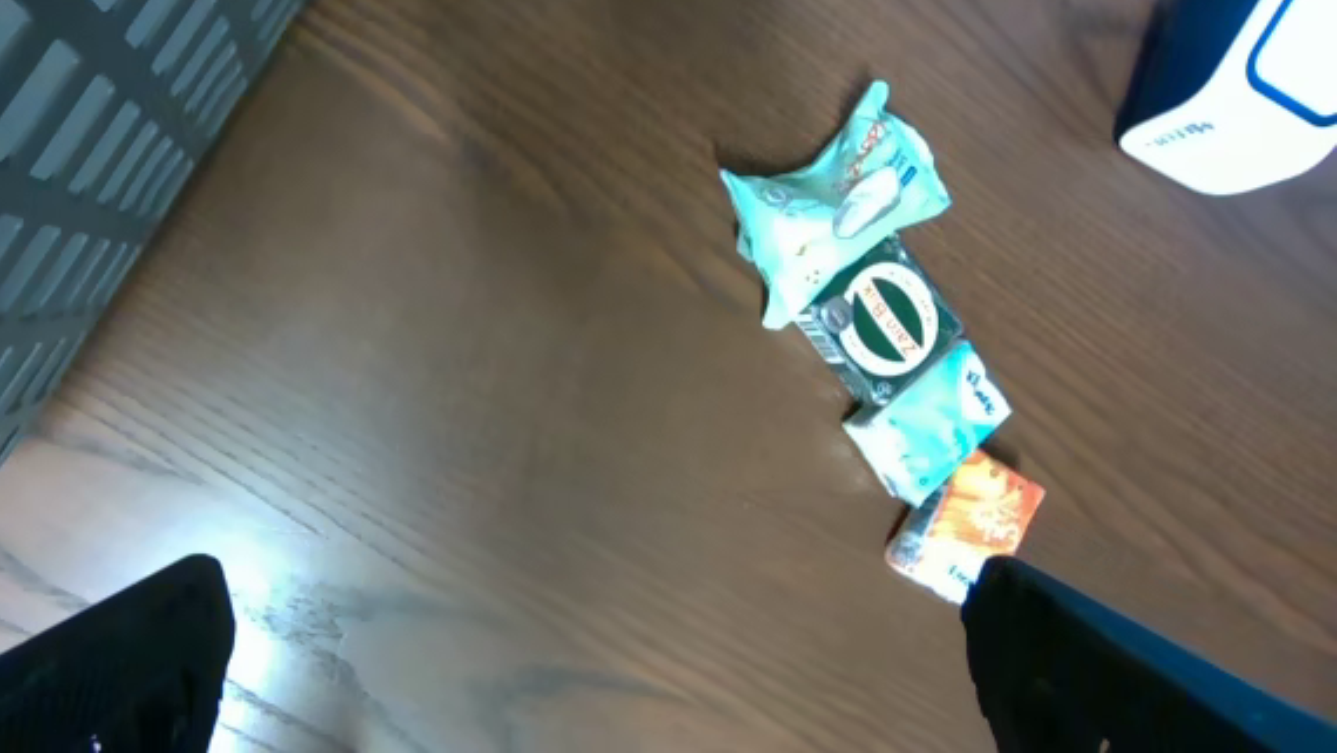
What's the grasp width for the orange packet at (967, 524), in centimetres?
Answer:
Around 5.1 centimetres across.
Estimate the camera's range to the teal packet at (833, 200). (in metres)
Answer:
I'd estimate 0.358 metres.
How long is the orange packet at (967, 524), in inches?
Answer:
I'd put the orange packet at (967, 524) at 2.9 inches.
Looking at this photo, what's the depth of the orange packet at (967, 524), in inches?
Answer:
It's 14.9 inches away.
